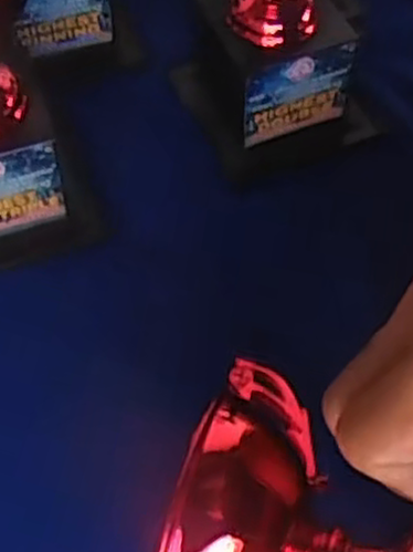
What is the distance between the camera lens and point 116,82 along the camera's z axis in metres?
0.419

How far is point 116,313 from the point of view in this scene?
1.214 feet

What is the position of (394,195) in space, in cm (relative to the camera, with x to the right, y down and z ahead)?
(9.4, -4.1, 40.0)

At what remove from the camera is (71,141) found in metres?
0.390

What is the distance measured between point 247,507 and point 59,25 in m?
0.267

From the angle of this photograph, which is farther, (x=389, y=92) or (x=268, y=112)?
(x=389, y=92)

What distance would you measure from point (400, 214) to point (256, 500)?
0.590 feet

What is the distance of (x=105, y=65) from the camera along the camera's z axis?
426 mm

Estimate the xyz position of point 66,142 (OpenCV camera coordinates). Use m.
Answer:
(-0.069, -0.066, 0.389)

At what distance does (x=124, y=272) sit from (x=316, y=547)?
153mm

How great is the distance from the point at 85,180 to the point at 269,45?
4.33 inches

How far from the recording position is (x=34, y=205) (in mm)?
364

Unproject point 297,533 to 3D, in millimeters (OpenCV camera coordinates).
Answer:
(30, 83, 280)

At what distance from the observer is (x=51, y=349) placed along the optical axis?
14.05 inches

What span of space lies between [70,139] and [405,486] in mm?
229

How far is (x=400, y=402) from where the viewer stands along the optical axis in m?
0.235

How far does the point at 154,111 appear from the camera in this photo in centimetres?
41.1

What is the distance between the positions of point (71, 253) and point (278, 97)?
12.2 cm

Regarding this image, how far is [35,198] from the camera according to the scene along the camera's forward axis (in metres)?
0.361
